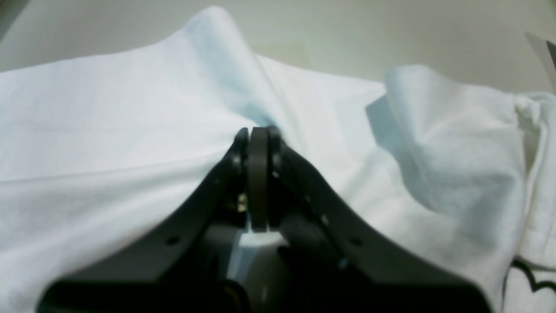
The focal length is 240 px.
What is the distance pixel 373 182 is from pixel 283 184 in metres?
0.093

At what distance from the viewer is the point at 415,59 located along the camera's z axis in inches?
7.64

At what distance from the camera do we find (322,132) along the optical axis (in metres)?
0.170

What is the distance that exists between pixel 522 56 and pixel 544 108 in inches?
3.40

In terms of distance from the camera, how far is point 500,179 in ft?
0.393

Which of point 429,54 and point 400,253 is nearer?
point 400,253

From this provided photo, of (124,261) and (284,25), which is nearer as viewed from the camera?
(124,261)

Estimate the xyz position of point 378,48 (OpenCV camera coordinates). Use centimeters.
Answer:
(8.3, -9.0, 19.8)

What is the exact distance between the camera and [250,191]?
0.095 meters

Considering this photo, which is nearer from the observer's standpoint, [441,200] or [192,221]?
[192,221]

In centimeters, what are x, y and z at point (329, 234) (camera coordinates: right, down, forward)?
(1.3, 2.0, 6.0)

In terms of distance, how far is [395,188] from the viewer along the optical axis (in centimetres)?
15.5

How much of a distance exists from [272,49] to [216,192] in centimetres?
16.0

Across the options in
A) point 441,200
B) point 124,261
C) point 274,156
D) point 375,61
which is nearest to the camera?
point 124,261

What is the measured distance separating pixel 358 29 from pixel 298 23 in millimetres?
52

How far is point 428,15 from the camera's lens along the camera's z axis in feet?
0.675

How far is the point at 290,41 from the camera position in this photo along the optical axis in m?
0.202

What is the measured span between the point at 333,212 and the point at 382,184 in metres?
0.102

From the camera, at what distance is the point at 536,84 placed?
185 mm

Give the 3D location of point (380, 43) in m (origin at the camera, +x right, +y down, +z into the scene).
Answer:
(0.085, -0.095, 0.200)

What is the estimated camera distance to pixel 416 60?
0.194 metres

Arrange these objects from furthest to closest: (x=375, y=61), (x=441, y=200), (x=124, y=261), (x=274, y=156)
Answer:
(x=375, y=61)
(x=441, y=200)
(x=274, y=156)
(x=124, y=261)

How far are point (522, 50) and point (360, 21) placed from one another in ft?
0.447
